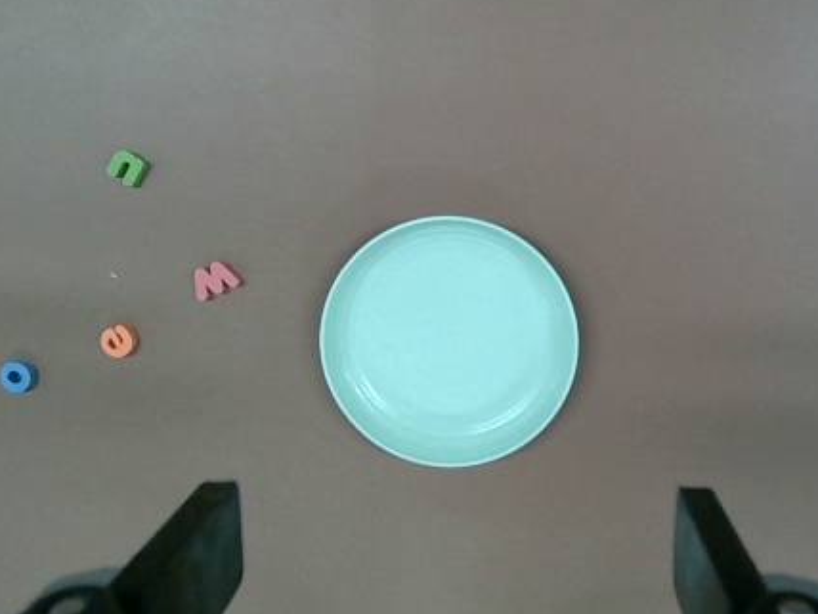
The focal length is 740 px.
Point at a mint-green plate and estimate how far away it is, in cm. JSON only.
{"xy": [452, 345], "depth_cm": 58.6}
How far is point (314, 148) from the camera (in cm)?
57.2
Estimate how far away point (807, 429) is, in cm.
59.7
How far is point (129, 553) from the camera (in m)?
0.616
